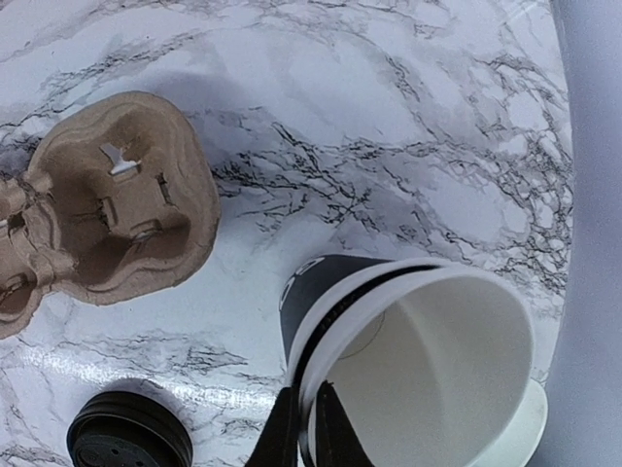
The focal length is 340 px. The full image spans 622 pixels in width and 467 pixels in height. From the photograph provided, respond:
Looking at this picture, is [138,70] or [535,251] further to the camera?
[535,251]

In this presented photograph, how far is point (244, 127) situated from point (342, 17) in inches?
4.66

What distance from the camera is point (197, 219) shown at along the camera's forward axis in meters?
0.167

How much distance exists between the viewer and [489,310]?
0.384ft

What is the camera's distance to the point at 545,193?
25.5 cm

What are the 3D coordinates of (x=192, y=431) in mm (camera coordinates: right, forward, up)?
(-77, 198, -140)

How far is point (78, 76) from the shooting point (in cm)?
18.5

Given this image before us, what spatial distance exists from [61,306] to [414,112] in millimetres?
286

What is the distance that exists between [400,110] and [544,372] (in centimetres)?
28.9

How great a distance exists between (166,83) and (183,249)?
0.381 ft

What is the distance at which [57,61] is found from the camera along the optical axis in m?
0.181

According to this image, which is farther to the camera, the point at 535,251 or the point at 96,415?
the point at 535,251

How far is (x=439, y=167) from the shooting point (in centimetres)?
23.2

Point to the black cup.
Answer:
(313, 290)

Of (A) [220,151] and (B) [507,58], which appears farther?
(B) [507,58]

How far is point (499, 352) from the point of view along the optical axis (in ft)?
0.382

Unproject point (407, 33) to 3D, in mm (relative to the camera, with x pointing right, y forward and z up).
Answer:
(84, 230, 159)

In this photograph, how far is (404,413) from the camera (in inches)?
5.23

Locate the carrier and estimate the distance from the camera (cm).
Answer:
(108, 204), 18.6 cm
